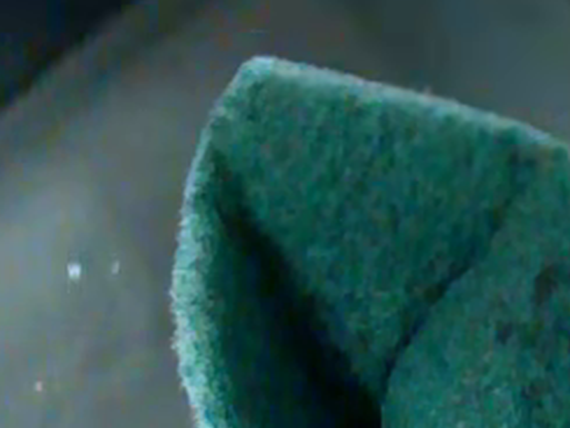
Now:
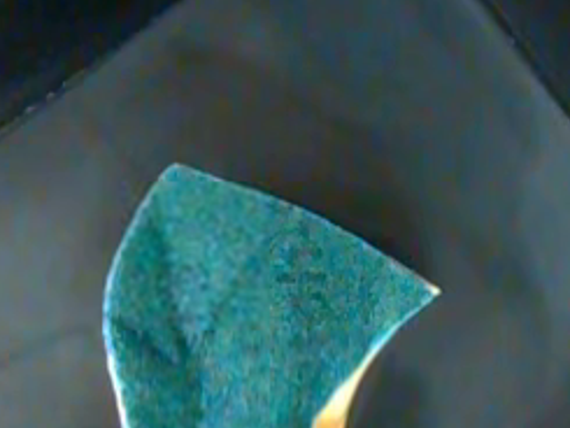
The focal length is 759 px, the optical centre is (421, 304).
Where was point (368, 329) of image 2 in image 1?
moved
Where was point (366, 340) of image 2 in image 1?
moved
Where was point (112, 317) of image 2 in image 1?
moved
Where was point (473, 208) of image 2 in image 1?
hidden
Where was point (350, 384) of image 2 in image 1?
moved
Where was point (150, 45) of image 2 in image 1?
[147, 16]
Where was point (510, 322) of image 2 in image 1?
out of view
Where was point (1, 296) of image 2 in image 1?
out of view
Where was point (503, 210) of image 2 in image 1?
out of view
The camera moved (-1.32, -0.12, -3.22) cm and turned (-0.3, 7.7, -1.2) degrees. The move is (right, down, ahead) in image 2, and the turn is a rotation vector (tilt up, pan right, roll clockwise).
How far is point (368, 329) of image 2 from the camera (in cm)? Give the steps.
In image 1: it moved, so can't triangulate
Depth ~ 17.0 cm
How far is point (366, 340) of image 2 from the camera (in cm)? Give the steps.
In image 1: it moved, so can't triangulate
Depth ~ 17.0 cm
